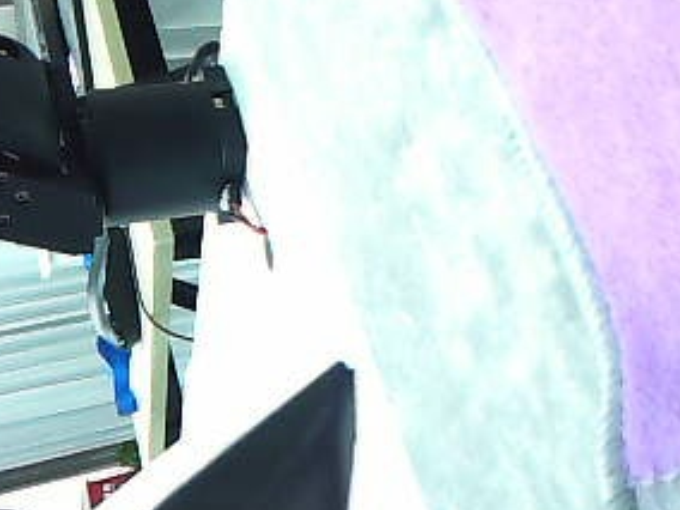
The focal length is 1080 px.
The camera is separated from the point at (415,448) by 32.5 centimeters.
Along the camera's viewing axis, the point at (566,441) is 22.7 centimeters out.
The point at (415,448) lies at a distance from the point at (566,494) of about 9.8 centimeters.
